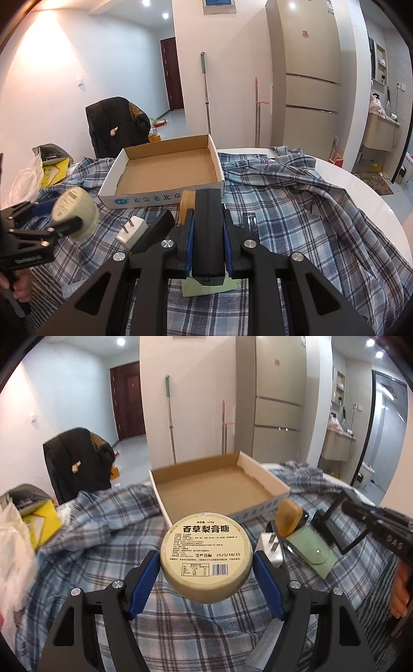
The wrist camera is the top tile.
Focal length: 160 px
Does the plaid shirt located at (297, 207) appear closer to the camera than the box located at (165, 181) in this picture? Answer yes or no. yes
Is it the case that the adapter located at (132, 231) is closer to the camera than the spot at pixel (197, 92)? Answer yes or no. yes
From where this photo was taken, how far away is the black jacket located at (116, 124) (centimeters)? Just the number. 127.2
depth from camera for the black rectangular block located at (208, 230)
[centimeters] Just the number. 9.7
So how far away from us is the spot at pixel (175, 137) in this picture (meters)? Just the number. 2.533
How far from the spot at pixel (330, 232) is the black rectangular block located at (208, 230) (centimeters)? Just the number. 22.3
